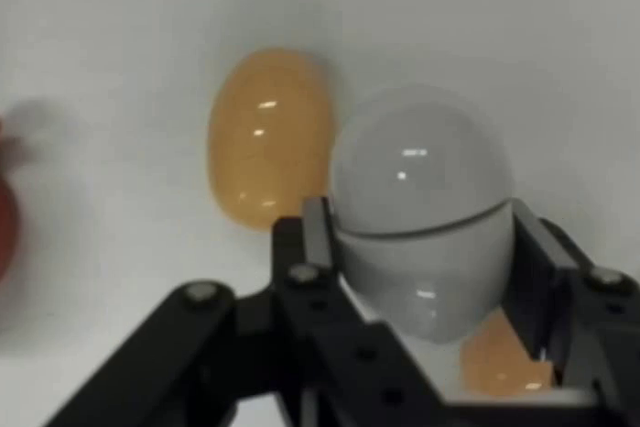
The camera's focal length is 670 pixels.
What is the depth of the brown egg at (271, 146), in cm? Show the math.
Physical size ≈ 5.9 cm
Opposite edges: (271, 49), (271, 224)
Size in pixels = 224 − 49 = 175 px
Distance from the camera = focal length × physical size ÷ size in pixels = 670 × 5.9 ÷ 175 = 22.6 cm
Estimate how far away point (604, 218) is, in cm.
26.1
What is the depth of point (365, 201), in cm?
15.5
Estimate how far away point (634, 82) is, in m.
0.246
